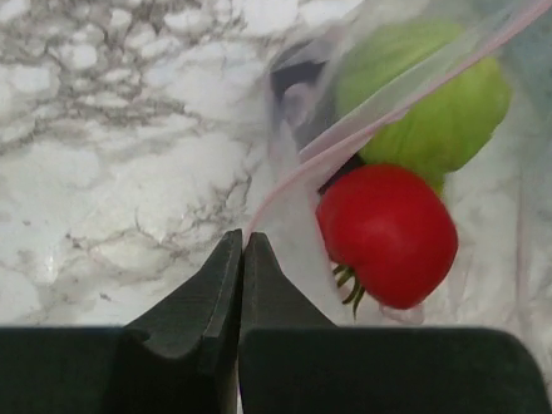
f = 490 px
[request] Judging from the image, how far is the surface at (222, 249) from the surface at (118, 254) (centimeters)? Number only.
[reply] 27.5
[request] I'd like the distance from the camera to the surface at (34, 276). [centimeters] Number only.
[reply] 36.9
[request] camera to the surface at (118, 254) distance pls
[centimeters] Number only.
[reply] 37.7
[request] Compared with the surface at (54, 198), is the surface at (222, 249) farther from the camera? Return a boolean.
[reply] False
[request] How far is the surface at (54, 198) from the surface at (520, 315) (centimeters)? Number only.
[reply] 38.1
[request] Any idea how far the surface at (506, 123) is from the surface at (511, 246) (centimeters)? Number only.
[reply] 10.5
